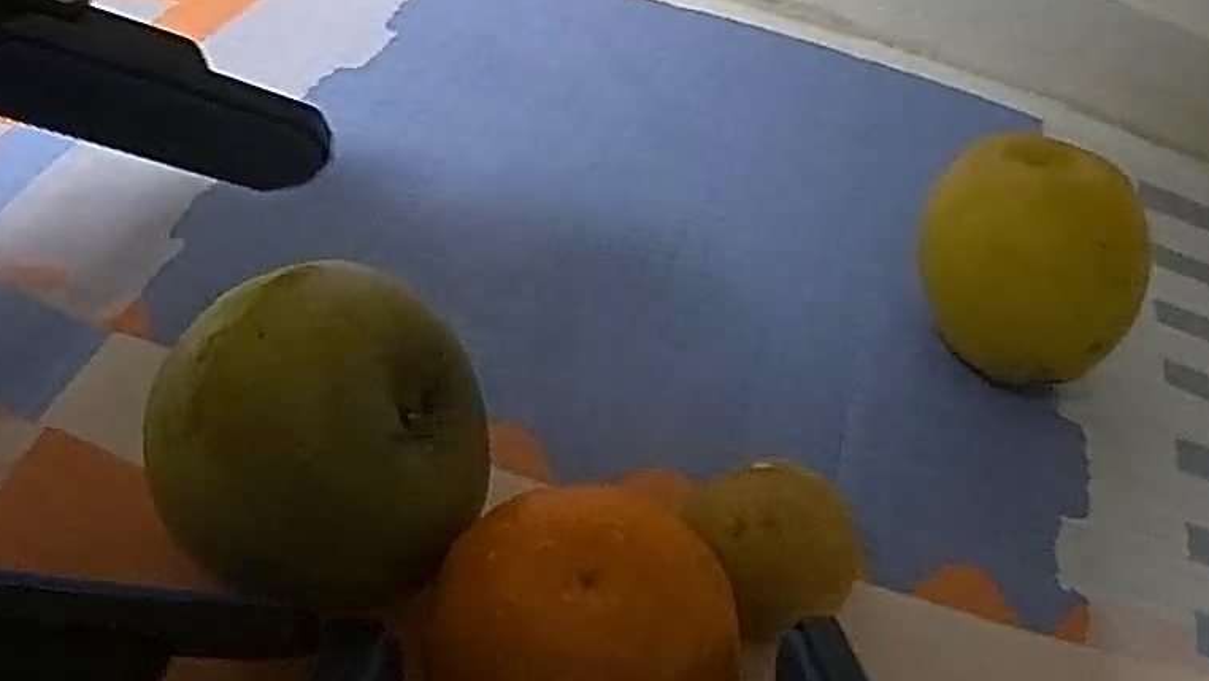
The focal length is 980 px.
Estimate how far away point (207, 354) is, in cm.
11.6
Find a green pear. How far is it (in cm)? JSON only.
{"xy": [313, 427], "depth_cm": 11.2}
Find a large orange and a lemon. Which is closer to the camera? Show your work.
Large orange: at (576, 629), depth ≈ 10.8 cm
Lemon: at (1035, 256), depth ≈ 16.4 cm
Depths: 10.8 < 16.4
Answer: large orange
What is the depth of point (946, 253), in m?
0.178
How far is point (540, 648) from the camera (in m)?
0.108
